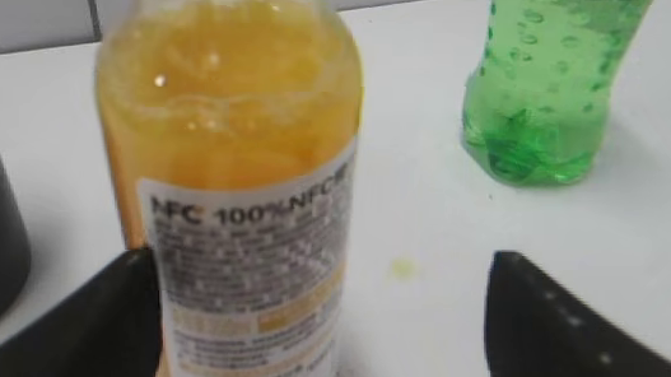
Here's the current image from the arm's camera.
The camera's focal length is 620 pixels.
[request] Please report the left/right offset of the NFC orange juice at (233, 224) from the gripper.
[reply] 1.5 centimetres left.
[request] wrist cam: the NFC orange juice at (233, 224) above or below the jaws' center line, how far
[reply] 1.7 centimetres up.
